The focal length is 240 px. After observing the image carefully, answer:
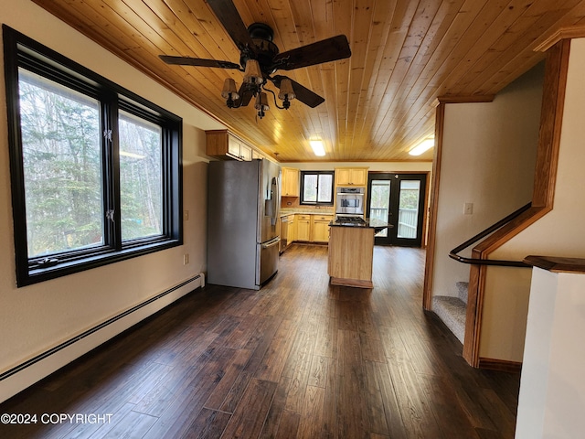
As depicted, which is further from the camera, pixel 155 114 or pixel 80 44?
pixel 155 114

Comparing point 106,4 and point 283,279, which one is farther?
point 283,279

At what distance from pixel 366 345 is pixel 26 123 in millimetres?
2956

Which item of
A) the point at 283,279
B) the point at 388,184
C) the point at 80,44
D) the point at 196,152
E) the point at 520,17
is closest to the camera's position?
the point at 520,17

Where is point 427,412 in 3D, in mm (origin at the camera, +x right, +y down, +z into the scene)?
(807, 1152, 1434)

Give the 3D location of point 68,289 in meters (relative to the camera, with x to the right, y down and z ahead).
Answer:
(-1.62, 0.50, 1.73)

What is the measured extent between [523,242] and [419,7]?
1.72m

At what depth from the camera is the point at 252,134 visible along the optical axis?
4.46m

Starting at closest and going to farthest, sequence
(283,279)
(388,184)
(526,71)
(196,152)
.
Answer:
1. (526,71)
2. (196,152)
3. (283,279)
4. (388,184)

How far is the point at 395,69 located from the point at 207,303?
3.10 m

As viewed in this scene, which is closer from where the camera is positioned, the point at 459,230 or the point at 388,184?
the point at 459,230

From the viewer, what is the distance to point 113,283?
2.08m

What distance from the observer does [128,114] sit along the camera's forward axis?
234 centimetres

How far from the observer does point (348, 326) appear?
7.95 ft

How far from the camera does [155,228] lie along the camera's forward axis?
2.78 m

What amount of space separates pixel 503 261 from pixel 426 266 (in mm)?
1088

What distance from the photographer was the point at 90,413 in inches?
53.4

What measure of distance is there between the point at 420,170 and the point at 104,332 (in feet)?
23.0

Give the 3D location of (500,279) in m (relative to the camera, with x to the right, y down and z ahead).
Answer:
(1.59, 0.46, 1.83)

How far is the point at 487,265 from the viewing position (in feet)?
5.99

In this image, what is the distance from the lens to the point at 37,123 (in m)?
1.59

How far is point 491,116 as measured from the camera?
2555 mm

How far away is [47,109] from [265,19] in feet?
5.28
